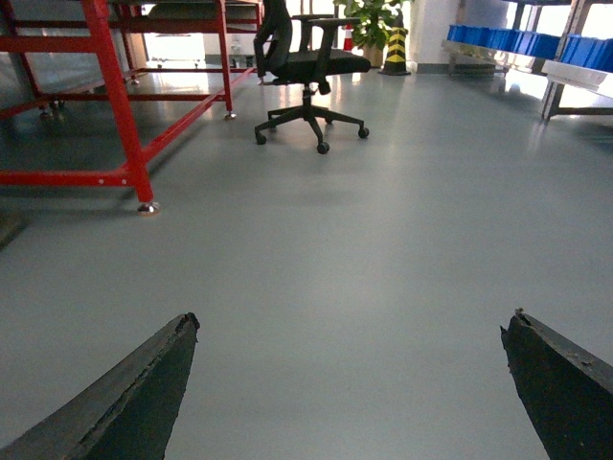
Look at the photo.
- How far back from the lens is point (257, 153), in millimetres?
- 1954 millimetres.
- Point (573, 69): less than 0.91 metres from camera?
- No.
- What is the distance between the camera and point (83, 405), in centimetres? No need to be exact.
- 7 centimetres.
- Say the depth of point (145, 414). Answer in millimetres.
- 79 millimetres.
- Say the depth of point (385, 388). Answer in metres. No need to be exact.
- 0.76 metres.
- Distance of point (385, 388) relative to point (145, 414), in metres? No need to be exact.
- 0.76 metres.
